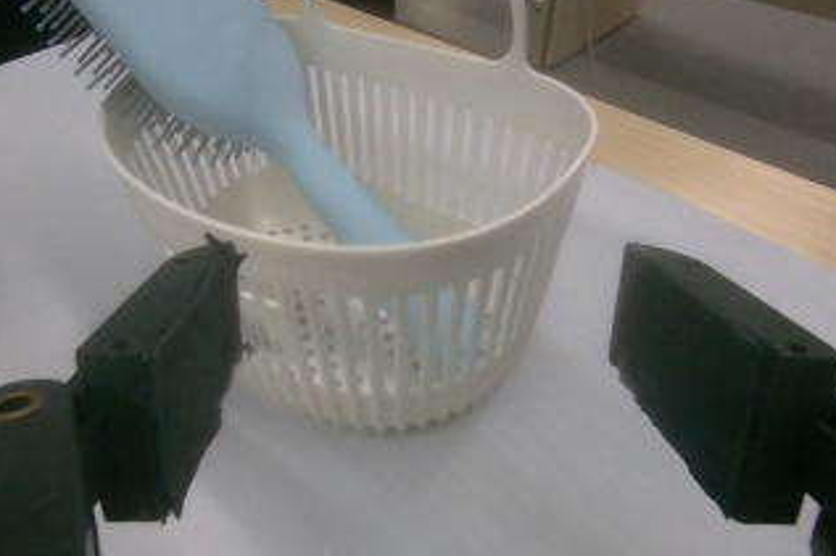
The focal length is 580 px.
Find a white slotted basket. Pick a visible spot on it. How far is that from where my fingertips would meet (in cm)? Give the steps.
Where the fingertips would meet: pixel (421, 273), depth ≈ 11.2 cm
White slotted basket: pixel (386, 325), depth ≈ 16.3 cm
Forward = object depth − fingertip depth = 16.3 − 11.2 = 5.1 cm
Right of the fingertips ≈ -0.6 cm
Down from the fingertips ≈ 1.8 cm
Straight-line distance = √(forward² + right² + down²) = √(5.1² + (-0.6)² + 1.8²) = 5.4 cm
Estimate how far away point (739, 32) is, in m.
1.952
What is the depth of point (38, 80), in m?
0.425
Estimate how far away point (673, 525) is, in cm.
18.6
